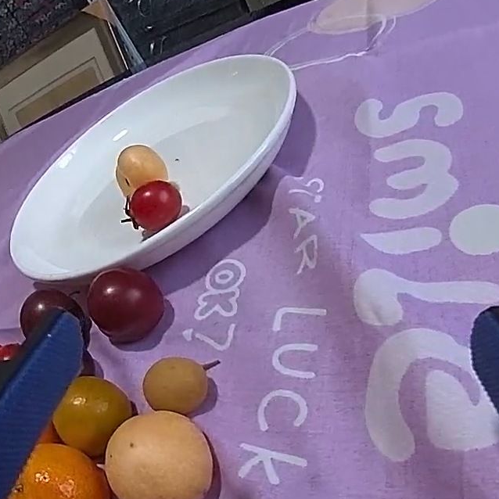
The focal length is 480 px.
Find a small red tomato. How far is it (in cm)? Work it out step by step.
Pixel: (154, 206)
Edge pixels: (130, 217), (179, 193)
Span in the image = sqrt((179 - 130)**2 + (217 - 193)**2) = 55 px
True span ~ 3.5 cm
Distance = focal length * true span / span in the image = 480 * 3.5 / 55 = 30.5 cm
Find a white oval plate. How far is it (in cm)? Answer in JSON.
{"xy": [219, 121], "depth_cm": 40.7}
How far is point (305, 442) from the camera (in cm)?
16.6
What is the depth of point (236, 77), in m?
0.415
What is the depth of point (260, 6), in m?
1.392
